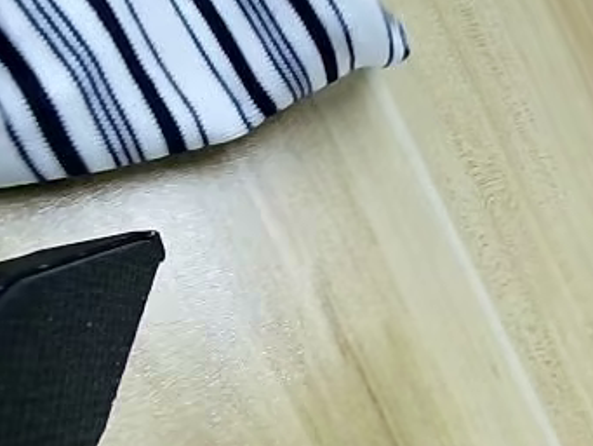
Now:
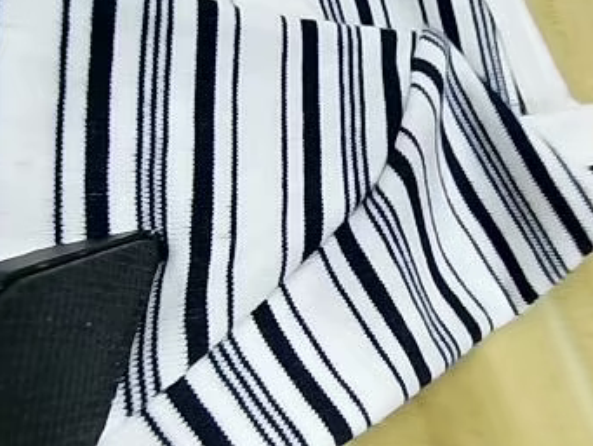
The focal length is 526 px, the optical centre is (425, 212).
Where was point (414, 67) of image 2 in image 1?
moved
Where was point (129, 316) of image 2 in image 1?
on the gripper
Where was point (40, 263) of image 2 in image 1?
on the gripper
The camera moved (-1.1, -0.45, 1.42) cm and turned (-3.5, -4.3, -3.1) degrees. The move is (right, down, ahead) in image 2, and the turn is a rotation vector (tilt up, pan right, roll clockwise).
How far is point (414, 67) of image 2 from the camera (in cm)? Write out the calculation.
Match in image 1: it moved, so can't triangulate
Estimated depth: about 13.1 cm
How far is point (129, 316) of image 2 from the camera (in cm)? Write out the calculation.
Match in image 1: it moves with the camera, so can't triangulate
Estimated depth: about 8.3 cm
